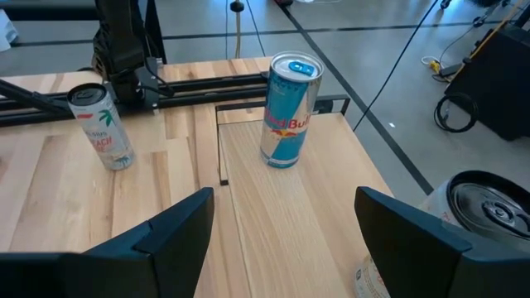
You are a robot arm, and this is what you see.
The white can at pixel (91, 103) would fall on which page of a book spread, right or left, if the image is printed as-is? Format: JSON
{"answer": "left"}
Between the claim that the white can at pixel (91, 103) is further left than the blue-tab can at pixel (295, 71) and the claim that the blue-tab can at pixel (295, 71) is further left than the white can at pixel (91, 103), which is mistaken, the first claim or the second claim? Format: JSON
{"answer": "the second claim"}
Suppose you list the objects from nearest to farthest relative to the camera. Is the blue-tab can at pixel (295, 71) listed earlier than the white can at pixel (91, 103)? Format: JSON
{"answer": "yes"}
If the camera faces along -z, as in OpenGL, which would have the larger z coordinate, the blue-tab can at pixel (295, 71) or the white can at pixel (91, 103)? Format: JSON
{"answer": "the blue-tab can"}
